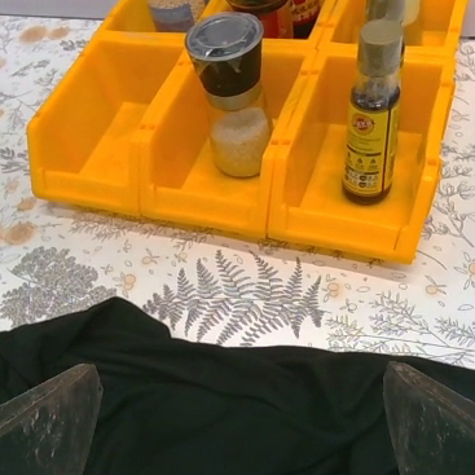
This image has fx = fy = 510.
### Do you know how wide the slim amber bottle @ x=375, y=95 is in metres? Tell me briefly.
The slim amber bottle @ x=375, y=95: about 0.036 metres.

### What's the overall length of the slim amber bottle @ x=375, y=95 in metres? Answer in a sentence.
It's 0.150 metres long.

### How far away does the slim amber bottle @ x=375, y=95 sit from the point where this was shot in metres? Tell me briefly.
About 0.364 metres.

### Compute the depth of the black cloth @ x=268, y=435 in camera coordinates. Answer in metres. Answer in a sentence.
Its depth is about 0.348 metres.

